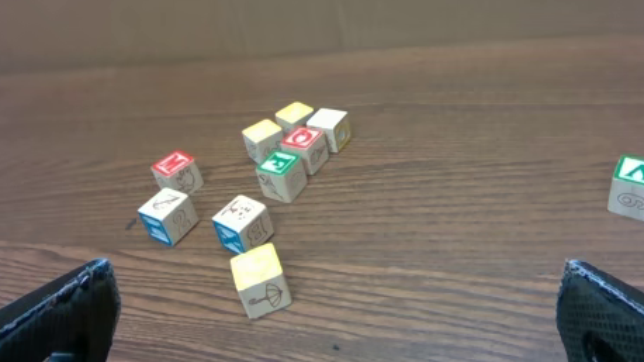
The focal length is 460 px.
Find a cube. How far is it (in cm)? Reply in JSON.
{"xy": [243, 226], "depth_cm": 32.8}
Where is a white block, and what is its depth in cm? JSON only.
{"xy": [328, 120], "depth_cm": 43.2}
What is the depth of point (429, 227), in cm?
33.5
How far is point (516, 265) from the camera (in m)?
0.294
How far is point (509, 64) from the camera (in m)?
0.528
